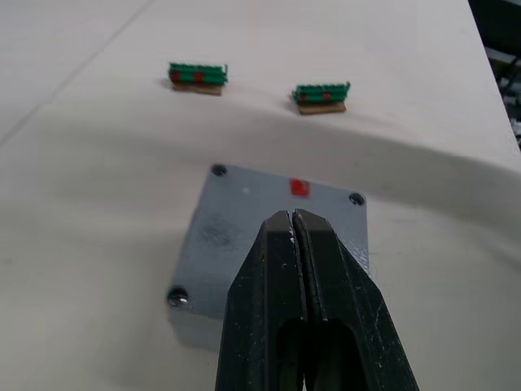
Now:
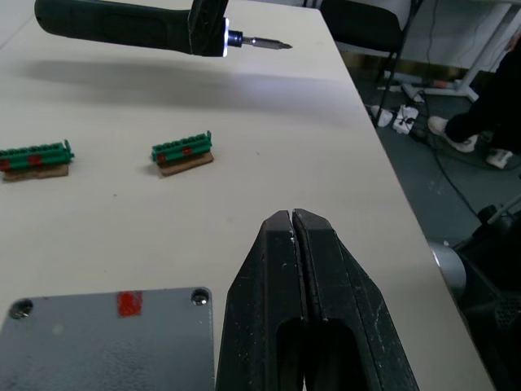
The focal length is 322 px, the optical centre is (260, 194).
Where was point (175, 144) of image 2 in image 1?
[317, 87]
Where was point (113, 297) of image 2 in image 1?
[287, 180]
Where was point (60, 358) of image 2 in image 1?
[249, 210]
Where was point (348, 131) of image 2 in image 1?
[479, 114]
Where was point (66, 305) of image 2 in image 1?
[251, 175]
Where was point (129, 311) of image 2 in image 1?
[300, 193]
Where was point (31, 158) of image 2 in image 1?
[196, 74]
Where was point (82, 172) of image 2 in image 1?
[231, 96]
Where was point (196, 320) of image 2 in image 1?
[353, 215]
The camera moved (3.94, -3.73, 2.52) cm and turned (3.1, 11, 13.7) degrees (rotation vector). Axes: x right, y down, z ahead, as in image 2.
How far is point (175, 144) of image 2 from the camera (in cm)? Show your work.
Match in image 1: (317, 87)
Lens distortion: small
Corrected for the turn = (317, 87) rotated by (-3.1, -11, -13.7) degrees = (231, 104)
Parallax in x = 231 - 175 = 56 px
Pixels from centre = 231 - 260 = -29 px
Depth = (focal length · move right - pixels from centre · move ahead) / parallax = (322 · 3.94 - (-29) · 2.52) / 56 = (1268.68 - (-73.08)) / 56 = 1341.76 / 56 = 24.0 cm
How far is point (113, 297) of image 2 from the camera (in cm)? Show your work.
Match in image 1: (287, 180)
Lens distortion: small
Corrected for the turn = (287, 180) rotated by (-3.1, -11, -13.7) degrees = (224, 199)
Parallax in x = 224 - 113 = 111 px
Pixels from centre = 224 - 260 = -36 px
Depth = (focal length · move right - pixels from centre · move ahead) / parallax = (322 · 3.94 - (-36) · 2.52) / 111 = (1268.68 - (-90.72)) / 111 = 1359.4 / 111 = 12.2 cm
